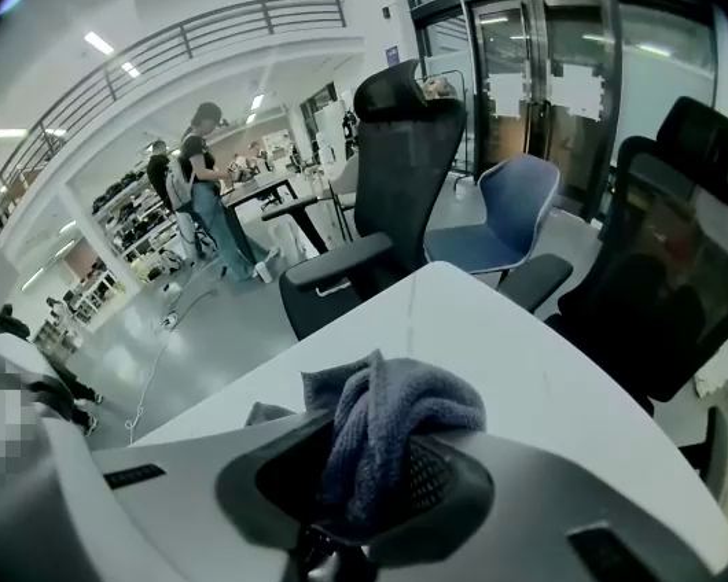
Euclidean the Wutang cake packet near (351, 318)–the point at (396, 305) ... No Wutang cake packet in view.
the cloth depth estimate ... 7 cm.
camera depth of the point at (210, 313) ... 168 cm.
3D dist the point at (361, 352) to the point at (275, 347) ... 123 cm.
